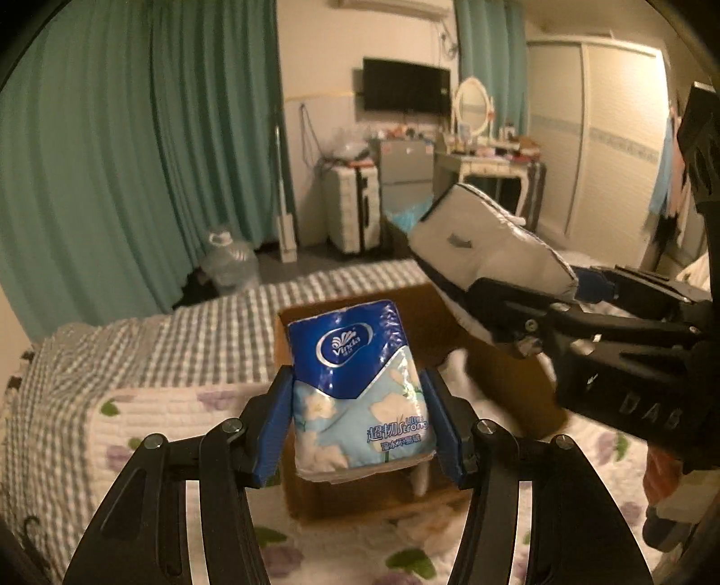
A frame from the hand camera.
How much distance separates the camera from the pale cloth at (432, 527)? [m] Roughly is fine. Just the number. 0.17
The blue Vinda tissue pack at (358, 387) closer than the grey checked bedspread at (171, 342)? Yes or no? yes
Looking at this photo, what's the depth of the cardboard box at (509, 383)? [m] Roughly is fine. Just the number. 0.24
